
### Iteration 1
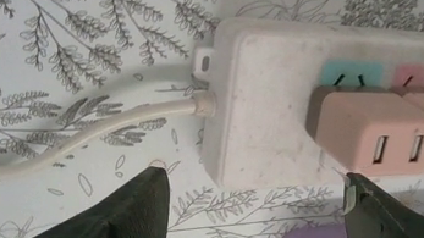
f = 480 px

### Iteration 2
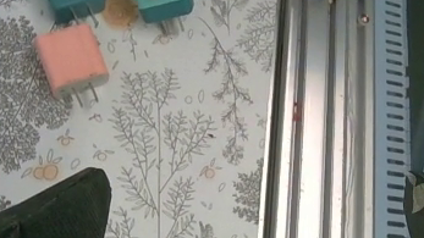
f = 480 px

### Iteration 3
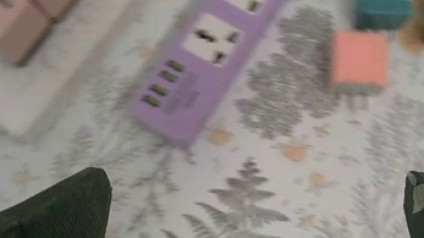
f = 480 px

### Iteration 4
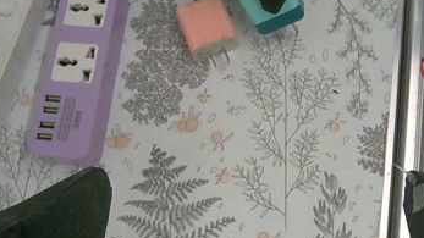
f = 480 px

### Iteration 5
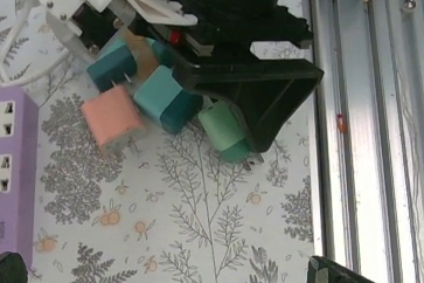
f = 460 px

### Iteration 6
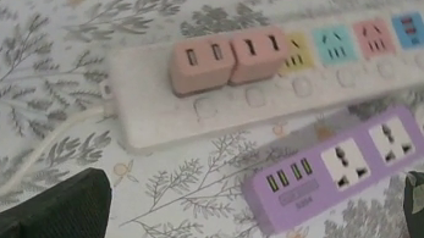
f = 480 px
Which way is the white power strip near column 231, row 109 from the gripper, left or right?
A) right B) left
B
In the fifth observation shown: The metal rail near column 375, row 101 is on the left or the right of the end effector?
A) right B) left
A
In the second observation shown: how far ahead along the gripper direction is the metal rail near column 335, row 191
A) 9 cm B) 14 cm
B
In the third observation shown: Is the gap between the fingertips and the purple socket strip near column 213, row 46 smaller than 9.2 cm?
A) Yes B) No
B
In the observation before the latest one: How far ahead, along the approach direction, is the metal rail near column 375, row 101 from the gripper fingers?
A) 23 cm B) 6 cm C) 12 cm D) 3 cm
A
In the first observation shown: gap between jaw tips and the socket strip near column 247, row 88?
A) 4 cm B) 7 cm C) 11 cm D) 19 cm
B
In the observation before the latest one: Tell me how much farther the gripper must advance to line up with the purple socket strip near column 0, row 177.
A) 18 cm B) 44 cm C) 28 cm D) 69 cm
A
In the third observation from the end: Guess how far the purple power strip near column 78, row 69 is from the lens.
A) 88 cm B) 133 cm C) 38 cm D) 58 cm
C
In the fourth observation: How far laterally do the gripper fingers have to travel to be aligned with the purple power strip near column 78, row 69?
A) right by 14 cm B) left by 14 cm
B
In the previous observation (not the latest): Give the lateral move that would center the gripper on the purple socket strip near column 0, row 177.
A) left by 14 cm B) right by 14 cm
A
